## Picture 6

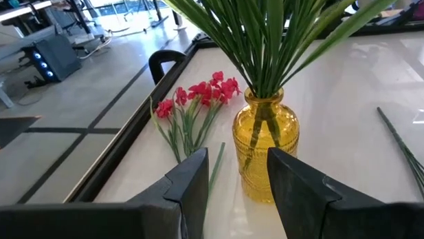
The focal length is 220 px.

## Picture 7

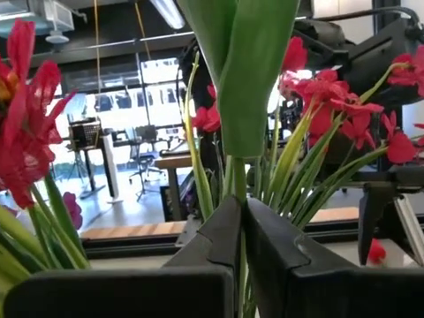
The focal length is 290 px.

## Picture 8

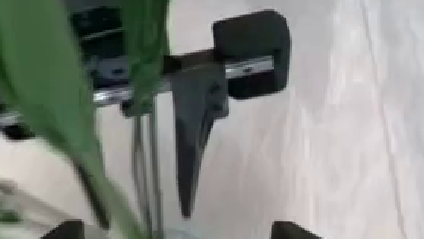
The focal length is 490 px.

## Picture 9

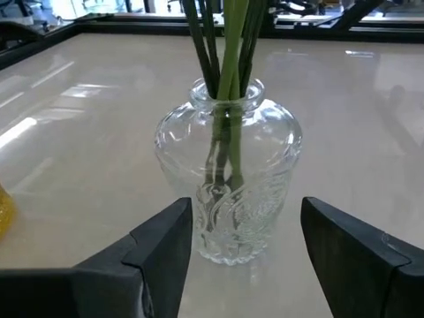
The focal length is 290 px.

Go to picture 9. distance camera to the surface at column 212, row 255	0.16 m
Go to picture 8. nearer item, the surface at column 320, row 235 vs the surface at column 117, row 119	the surface at column 320, row 235
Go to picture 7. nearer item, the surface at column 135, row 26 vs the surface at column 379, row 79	the surface at column 379, row 79
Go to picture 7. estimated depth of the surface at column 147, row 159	3.96 m
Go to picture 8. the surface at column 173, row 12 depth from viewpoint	0.51 m
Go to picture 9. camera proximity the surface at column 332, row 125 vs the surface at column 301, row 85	the surface at column 332, row 125
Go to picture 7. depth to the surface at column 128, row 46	3.92 m
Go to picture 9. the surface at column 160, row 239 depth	0.07 m
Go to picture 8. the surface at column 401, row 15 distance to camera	0.46 m
